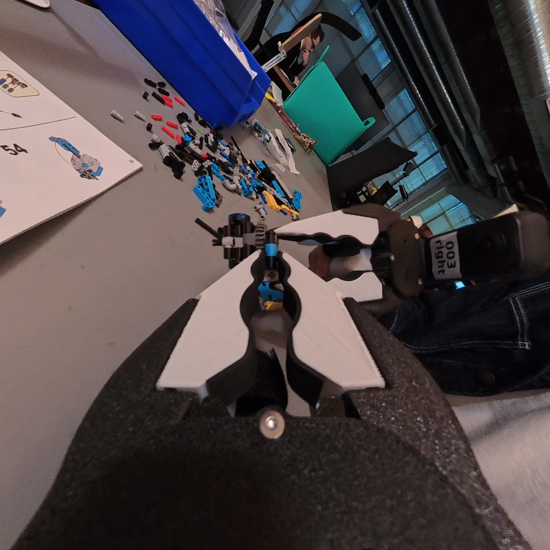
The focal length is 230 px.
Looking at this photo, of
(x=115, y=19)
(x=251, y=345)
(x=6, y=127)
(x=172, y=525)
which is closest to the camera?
(x=172, y=525)

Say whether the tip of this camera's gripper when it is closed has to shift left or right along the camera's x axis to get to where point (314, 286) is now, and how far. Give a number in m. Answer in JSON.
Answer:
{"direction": "right", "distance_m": 0.017}

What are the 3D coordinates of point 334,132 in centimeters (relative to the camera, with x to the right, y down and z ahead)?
(31.3, -74.6, 121.1)

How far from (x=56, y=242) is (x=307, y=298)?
15.5cm

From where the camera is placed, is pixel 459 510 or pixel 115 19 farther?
pixel 115 19

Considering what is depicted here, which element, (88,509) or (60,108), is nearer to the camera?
(88,509)

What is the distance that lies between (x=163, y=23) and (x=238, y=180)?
228mm

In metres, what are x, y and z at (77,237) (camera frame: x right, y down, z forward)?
(-0.128, -0.024, 0.150)

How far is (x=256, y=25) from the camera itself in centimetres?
236.2

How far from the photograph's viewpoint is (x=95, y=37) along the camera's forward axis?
27.8cm

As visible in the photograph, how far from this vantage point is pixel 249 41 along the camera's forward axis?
2453 mm

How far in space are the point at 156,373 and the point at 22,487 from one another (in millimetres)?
86

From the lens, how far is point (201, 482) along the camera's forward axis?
4.3 centimetres

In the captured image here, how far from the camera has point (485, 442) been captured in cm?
26.0

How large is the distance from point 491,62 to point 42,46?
5.155 meters

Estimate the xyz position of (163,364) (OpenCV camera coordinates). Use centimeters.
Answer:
(-3.3, 2.7, 6.8)

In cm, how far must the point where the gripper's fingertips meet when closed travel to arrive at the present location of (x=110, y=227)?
12.4

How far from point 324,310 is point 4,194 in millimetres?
177

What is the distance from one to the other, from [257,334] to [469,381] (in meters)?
0.282

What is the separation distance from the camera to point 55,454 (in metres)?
0.099

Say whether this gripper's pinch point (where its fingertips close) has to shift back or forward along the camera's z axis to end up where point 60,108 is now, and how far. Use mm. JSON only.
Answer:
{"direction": "forward", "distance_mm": 36}

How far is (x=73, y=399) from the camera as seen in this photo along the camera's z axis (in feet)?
0.365

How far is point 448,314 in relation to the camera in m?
0.355

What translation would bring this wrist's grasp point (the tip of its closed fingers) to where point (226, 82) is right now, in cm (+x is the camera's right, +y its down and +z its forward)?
(-7.2, -27.5, 19.3)

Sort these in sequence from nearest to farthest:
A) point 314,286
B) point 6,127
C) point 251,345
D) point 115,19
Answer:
point 251,345
point 314,286
point 6,127
point 115,19

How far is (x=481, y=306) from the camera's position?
1.050 feet

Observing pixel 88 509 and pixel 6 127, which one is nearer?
pixel 88 509
